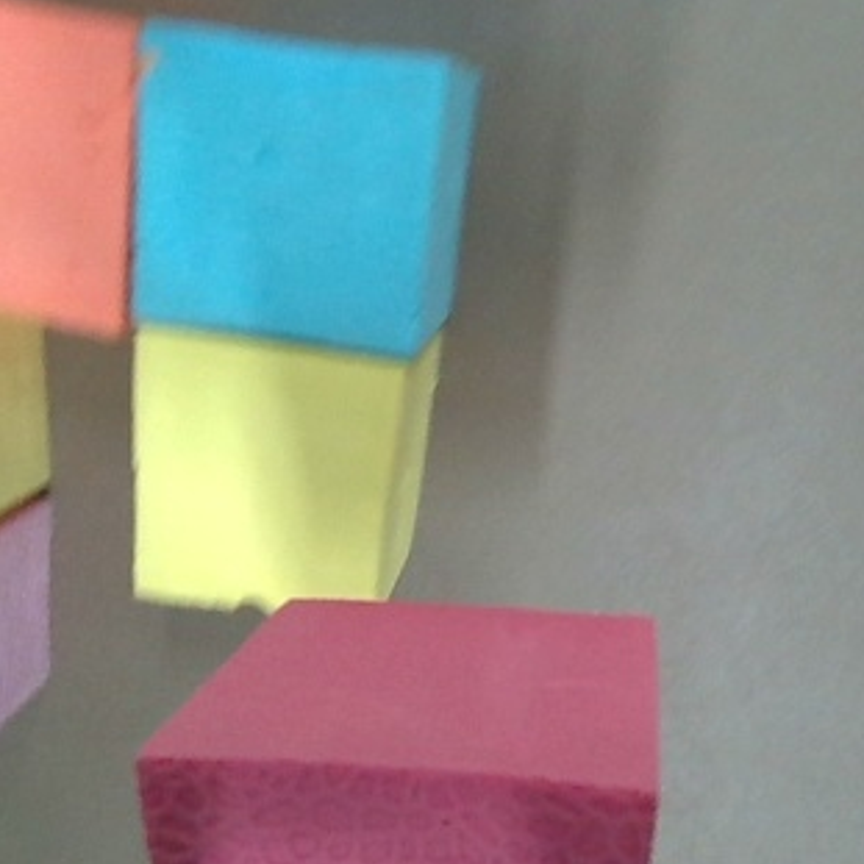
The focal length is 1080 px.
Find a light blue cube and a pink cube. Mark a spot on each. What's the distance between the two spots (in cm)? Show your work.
Light blue cube: at (301, 165), depth ≈ 21.1 cm
Pink cube: at (401, 804), depth ≈ 12.1 cm
Offset in the image plane ≈ 10.9 cm
Depth offset = 21.1 − 12.1 = 9.0 cm
Straight-line distance = √(offset in the image plane² + depth offset²) = √(10.9² + 9.0²) = 14.1 cm
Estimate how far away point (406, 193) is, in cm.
21.1
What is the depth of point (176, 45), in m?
0.205
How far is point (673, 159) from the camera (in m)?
0.259
